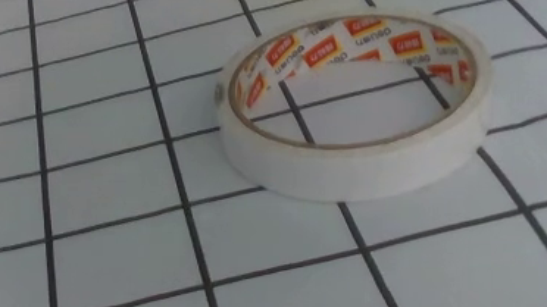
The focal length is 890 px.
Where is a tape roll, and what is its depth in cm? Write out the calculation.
Location: (394, 165)
Edges: (221, 125), (488, 87)
Apparent size = √((488 − 221)² + (125 − 87)²) = 270 px
True size ≈ 9.0 cm
Distance = focal length × true size / apparent size = 890 × 9.0 / 270 = 29.7 cm
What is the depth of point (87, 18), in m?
0.446
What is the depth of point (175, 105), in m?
0.368
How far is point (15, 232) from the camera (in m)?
0.325
